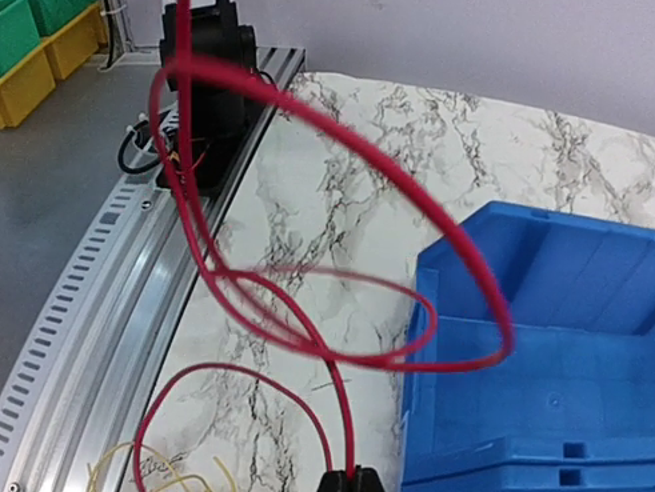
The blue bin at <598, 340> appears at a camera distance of 0.317 meters.
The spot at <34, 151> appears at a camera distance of 0.485 meters.
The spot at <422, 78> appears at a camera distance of 0.627 meters.
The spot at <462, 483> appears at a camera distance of 0.178 meters.
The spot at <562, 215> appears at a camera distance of 0.251 meters.
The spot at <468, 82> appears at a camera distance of 0.614 meters.
